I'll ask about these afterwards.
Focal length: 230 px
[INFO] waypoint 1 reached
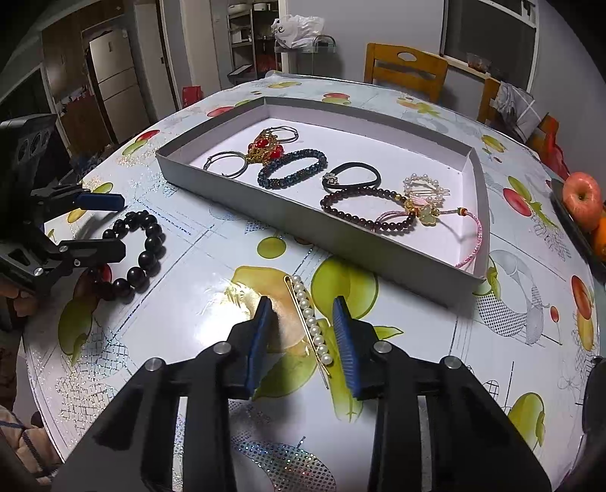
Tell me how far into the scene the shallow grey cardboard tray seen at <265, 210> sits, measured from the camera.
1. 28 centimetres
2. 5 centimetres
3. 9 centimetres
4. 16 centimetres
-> 4.
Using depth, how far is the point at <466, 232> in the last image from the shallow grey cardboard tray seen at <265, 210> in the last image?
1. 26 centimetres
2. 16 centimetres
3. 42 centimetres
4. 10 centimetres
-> 2.
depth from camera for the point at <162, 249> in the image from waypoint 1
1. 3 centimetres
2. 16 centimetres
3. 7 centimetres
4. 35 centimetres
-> 2.
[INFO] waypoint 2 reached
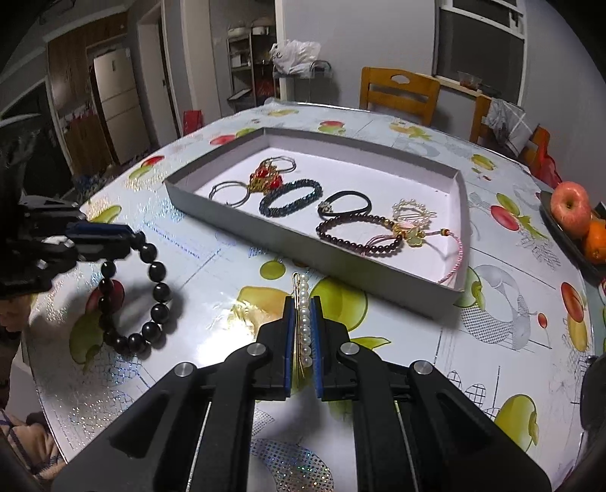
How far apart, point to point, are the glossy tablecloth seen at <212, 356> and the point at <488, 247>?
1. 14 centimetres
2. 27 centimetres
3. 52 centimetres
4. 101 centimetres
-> 2.
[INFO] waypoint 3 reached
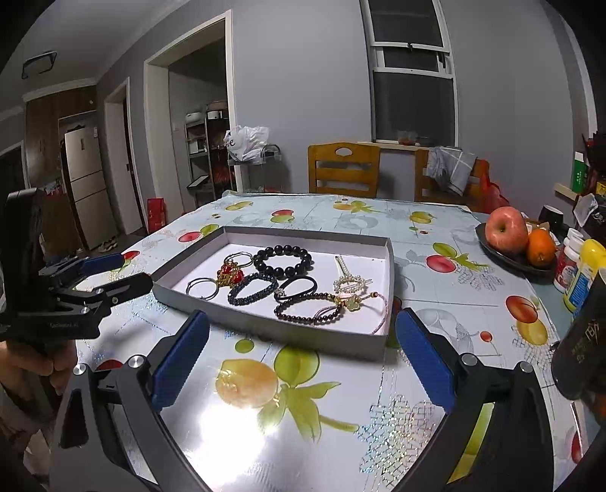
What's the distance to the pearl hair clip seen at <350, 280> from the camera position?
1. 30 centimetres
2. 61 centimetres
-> 1.
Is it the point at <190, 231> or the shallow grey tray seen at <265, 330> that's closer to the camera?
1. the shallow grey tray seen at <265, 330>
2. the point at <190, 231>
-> 1.
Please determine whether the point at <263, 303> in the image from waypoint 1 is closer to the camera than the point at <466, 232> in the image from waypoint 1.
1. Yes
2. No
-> 1.
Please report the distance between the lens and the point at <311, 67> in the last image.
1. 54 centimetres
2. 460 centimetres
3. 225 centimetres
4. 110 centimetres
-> 4.
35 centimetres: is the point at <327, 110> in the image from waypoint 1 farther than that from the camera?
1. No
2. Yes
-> 1.
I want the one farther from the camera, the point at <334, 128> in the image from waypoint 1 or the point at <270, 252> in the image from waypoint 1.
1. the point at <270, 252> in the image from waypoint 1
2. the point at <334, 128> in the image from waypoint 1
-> 2.
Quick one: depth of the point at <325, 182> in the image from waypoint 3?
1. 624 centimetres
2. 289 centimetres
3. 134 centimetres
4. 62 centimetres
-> 3.
